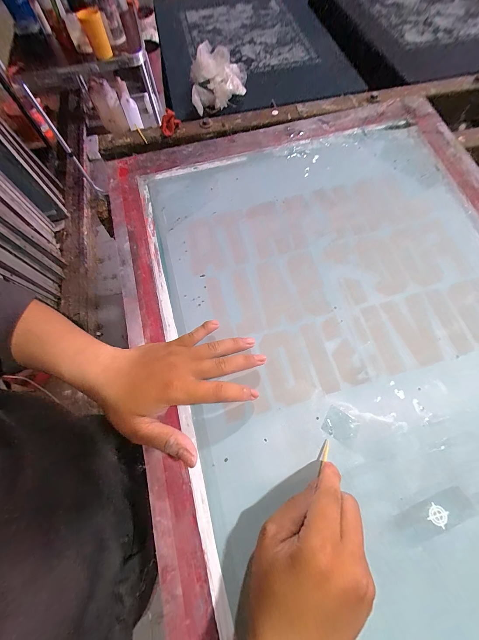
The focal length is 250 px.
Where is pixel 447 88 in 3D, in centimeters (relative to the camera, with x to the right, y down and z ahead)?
(35.7, -39.7, 42.2)

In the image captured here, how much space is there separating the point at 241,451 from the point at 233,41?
84.0 cm

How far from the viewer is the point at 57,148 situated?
147.8cm

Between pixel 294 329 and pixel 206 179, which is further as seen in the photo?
pixel 206 179

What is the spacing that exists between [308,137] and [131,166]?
0.240 meters

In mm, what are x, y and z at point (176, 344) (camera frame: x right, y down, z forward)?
(-59, 23, 232)

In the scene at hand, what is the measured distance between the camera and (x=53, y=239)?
135.4 centimetres

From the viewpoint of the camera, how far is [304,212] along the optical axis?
298 millimetres

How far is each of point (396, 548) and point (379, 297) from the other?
0.717 ft

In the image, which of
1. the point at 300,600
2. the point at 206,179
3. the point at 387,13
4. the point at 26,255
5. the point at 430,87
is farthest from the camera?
the point at 26,255

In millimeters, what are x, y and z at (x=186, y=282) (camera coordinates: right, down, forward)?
(-58, -41, 272)

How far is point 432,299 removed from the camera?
0.259 m

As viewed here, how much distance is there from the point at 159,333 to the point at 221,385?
0.305 ft

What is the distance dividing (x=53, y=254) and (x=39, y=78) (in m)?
1.061

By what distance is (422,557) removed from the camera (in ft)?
0.636

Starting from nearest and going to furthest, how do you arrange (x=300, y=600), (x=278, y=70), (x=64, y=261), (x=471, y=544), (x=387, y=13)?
(x=300, y=600)
(x=471, y=544)
(x=278, y=70)
(x=387, y=13)
(x=64, y=261)

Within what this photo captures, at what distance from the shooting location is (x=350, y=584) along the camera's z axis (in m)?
0.138

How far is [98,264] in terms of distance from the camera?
4.486ft

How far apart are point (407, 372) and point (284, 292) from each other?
0.472ft

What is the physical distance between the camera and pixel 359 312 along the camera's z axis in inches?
10.19

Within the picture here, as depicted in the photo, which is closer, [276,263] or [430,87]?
[276,263]

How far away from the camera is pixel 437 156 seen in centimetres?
31.6

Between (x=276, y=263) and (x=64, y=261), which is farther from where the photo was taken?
(x=64, y=261)
